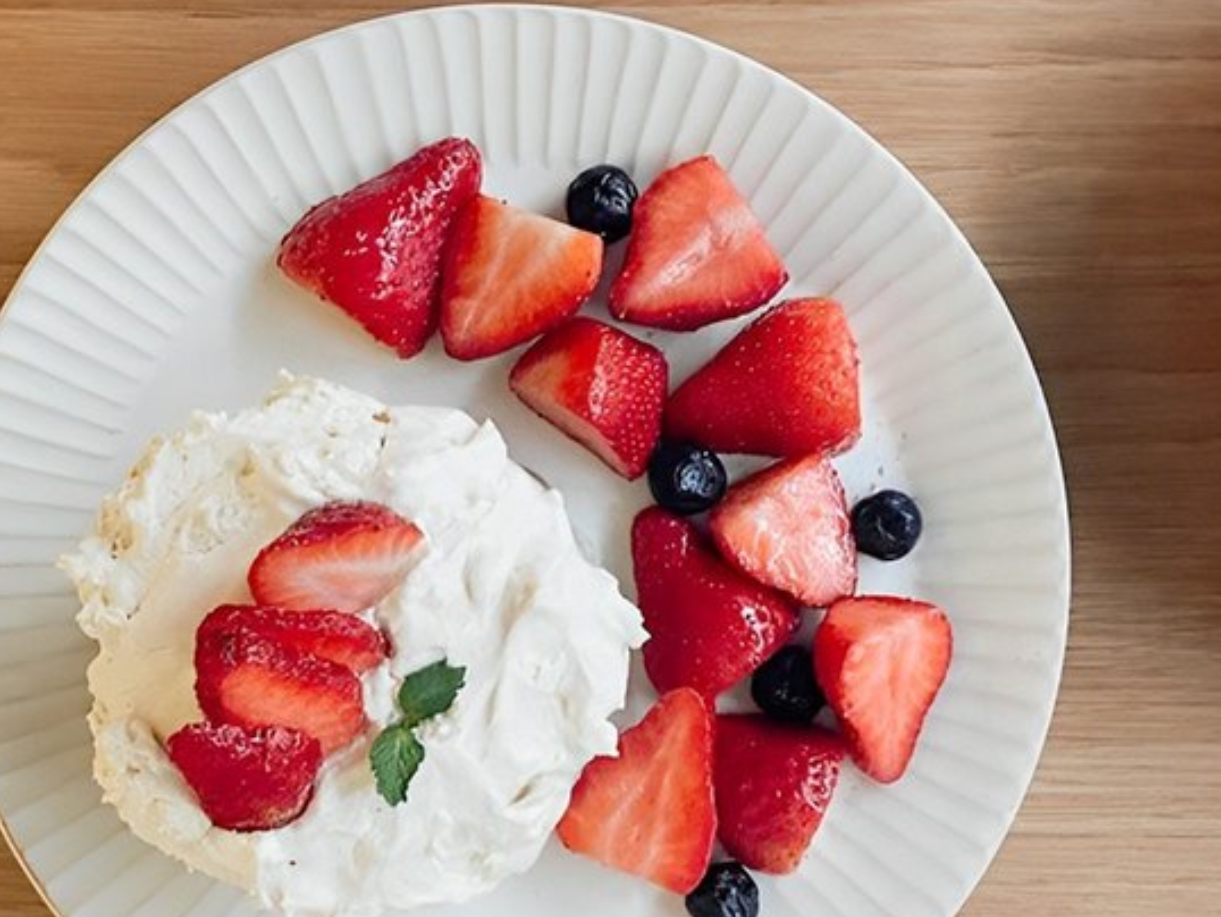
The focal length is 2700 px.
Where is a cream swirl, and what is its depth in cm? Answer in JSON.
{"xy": [441, 611], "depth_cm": 51.1}
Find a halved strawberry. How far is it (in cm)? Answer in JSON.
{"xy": [386, 244], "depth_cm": 54.5}
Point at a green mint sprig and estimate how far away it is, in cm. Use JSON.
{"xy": [405, 732], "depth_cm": 50.4}
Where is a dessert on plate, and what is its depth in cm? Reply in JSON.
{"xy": [466, 595], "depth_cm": 51.4}
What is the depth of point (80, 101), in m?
0.583
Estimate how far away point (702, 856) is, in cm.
55.2
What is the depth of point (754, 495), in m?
0.547
